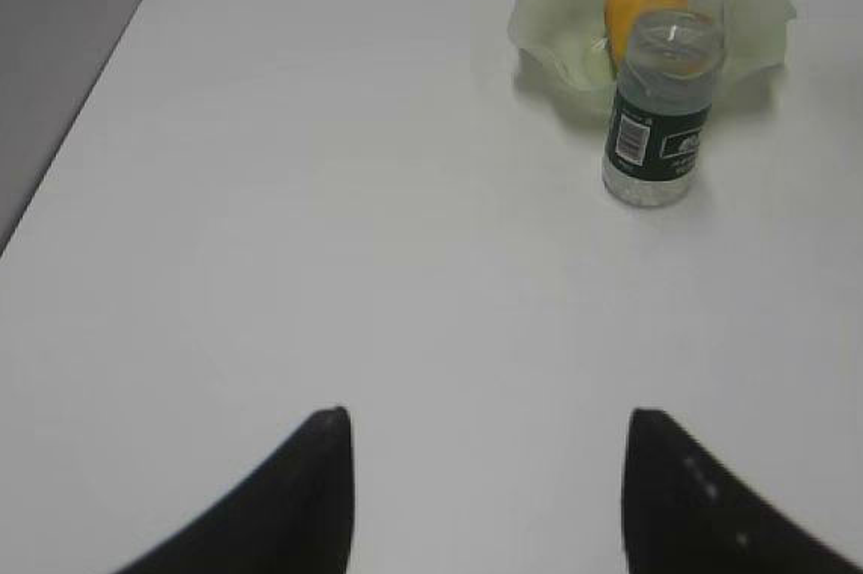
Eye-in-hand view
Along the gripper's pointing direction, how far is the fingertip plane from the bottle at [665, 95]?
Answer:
~33.2 centimeters
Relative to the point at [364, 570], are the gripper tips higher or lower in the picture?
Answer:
Higher
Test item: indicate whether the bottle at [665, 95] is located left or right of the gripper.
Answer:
Right
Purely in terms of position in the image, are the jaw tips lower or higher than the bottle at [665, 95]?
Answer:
Lower
